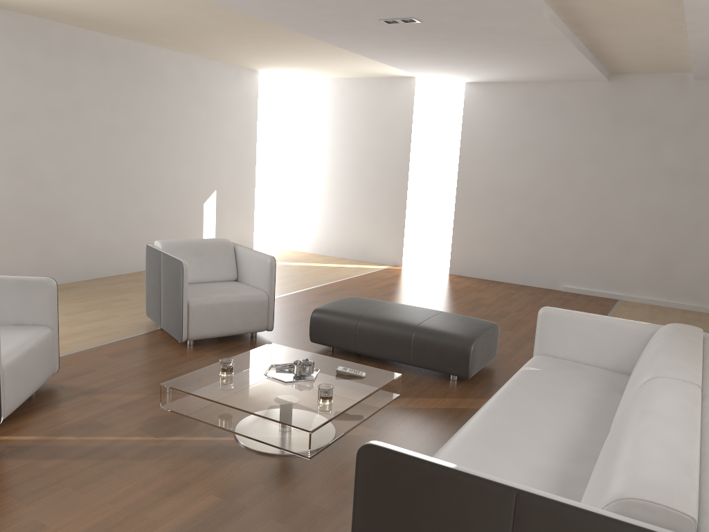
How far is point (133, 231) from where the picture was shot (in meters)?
7.10

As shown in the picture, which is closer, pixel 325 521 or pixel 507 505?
pixel 507 505

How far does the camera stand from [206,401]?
124 inches

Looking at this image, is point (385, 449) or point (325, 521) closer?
point (385, 449)

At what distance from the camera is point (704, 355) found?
2.85m

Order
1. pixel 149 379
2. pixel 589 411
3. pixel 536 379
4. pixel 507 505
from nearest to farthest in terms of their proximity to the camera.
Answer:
1. pixel 507 505
2. pixel 589 411
3. pixel 536 379
4. pixel 149 379

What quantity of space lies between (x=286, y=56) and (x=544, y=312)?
16.0ft

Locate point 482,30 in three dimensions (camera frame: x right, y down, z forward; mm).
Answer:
(1016, -1860, 4859)

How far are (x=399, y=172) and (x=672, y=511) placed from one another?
7.33m

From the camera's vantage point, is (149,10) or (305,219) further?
(305,219)

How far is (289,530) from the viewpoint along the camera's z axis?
2410 millimetres

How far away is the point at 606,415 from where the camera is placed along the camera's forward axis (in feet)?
9.17

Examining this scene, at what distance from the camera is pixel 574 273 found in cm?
752

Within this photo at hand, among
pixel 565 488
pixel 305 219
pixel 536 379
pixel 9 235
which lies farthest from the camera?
pixel 305 219

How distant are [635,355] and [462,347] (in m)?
1.07

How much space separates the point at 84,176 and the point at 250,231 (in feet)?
9.40

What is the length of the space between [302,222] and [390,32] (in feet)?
15.1

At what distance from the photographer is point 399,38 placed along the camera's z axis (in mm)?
5350

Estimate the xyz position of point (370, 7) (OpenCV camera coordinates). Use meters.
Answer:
(0.12, -1.83, 4.35)

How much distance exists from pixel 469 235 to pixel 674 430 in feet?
20.9

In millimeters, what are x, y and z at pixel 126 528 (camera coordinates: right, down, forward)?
(-879, 1010, 2366)

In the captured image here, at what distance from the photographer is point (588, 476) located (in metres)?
2.23

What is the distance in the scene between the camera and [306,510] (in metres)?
2.56
